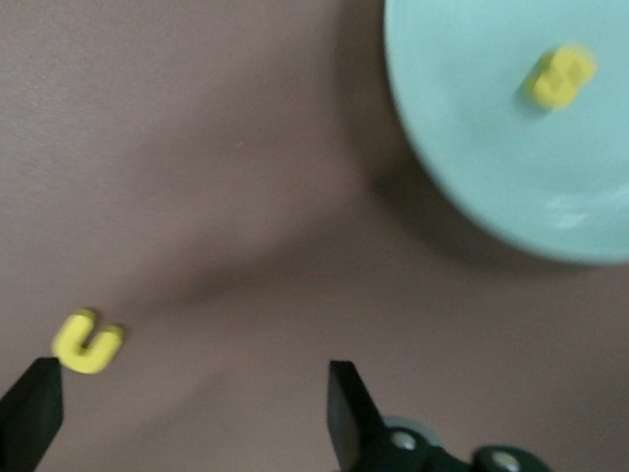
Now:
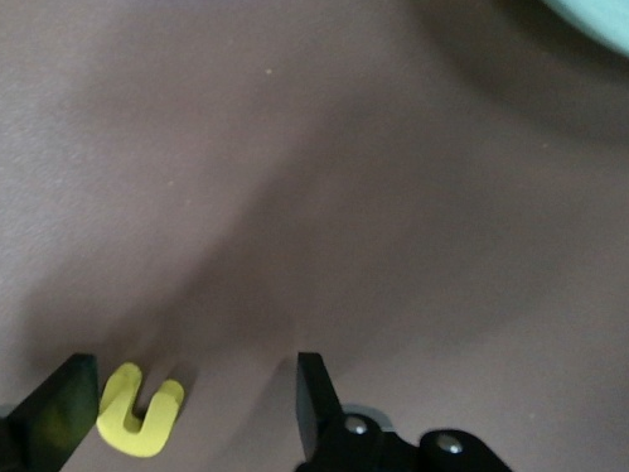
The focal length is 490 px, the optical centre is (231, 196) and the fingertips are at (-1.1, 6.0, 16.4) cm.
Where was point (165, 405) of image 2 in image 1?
[109, 341]
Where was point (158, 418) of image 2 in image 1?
[101, 349]
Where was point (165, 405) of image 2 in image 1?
[109, 341]
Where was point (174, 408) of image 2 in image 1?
[116, 344]
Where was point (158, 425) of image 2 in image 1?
[100, 354]
